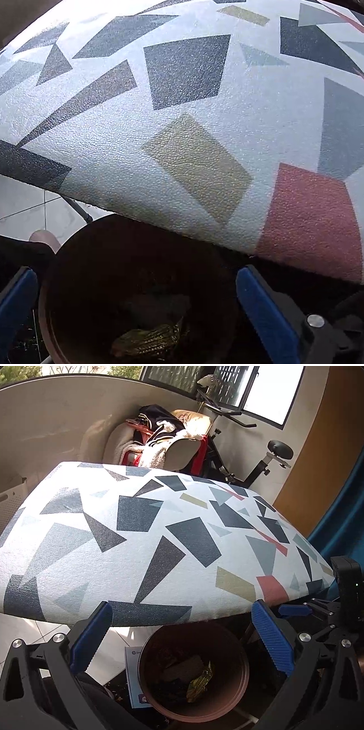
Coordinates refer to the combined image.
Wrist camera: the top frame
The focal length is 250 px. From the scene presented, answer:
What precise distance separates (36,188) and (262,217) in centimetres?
86.0

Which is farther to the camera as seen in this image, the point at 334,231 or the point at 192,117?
the point at 192,117

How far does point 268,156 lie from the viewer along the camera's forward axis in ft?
0.583

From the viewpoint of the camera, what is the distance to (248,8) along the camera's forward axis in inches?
13.40

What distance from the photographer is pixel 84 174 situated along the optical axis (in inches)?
7.39

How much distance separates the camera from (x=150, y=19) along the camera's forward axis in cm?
33.3

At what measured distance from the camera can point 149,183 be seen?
0.176 metres

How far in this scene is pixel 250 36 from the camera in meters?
0.276

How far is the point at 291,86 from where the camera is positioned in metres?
0.218

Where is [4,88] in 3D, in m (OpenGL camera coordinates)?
(-0.258, 0.150, -0.287)

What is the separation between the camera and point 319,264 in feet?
0.466

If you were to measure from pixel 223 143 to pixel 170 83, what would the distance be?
3.57 inches

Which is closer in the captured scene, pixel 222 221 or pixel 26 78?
pixel 222 221

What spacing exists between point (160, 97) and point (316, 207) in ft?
0.526

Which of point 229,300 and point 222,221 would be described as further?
point 229,300

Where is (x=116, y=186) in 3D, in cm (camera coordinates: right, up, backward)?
(-4.8, -0.3, -18.0)

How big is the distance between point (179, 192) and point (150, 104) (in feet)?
0.309
